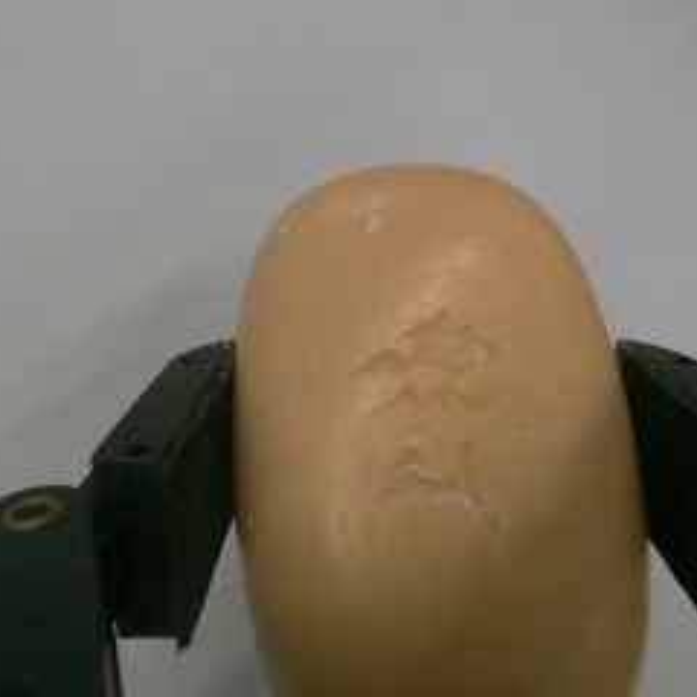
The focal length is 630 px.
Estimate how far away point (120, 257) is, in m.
0.169
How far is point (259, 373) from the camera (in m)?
0.086
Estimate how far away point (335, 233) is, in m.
0.090
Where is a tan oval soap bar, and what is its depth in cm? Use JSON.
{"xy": [439, 495], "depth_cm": 7.5}
